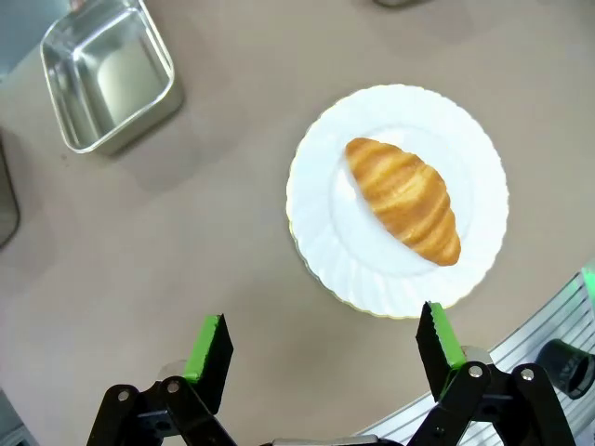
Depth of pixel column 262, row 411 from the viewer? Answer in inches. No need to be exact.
13 in
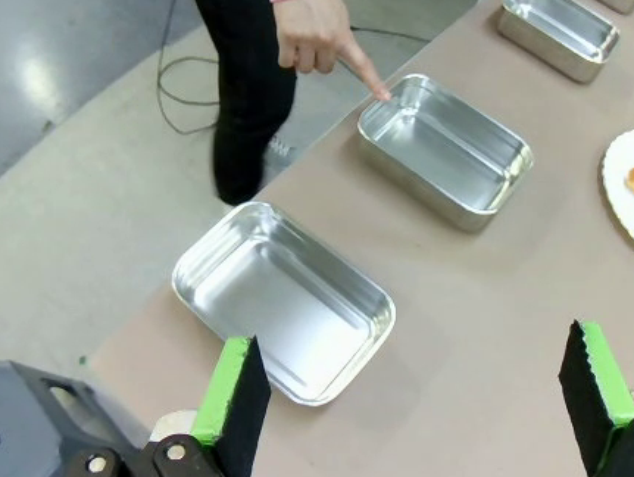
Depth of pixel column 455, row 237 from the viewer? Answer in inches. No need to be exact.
23 in
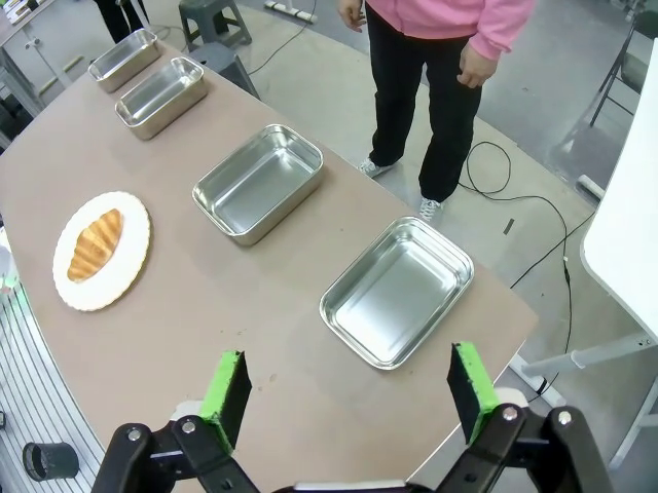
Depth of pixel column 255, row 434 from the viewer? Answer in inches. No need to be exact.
17 in
